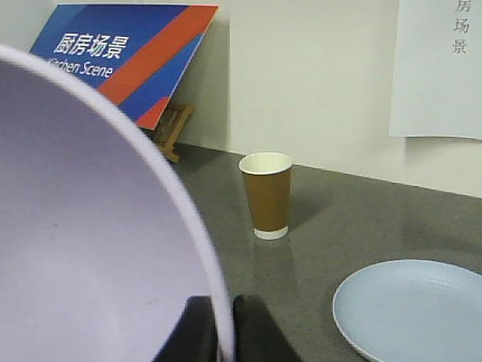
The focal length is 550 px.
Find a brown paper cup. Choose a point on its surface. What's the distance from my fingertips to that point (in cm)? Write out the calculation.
Where the fingertips would meet: at (226, 335), depth ≈ 12.0 cm
Brown paper cup: at (266, 169), depth ≈ 93.8 cm
Forward = object depth - fingertip depth = 93.8 - 12.0 = 81.8 cm
Right of the fingertips ≈ 6.8 cm
Down from the fingertips ≈ -7.7 cm
Distance = √(forward² + right² + down²) = √(81.8² + 6.8² + (-7.7)²) = 82.4 cm
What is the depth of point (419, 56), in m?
0.912
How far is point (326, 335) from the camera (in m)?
0.703
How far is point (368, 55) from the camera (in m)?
1.011
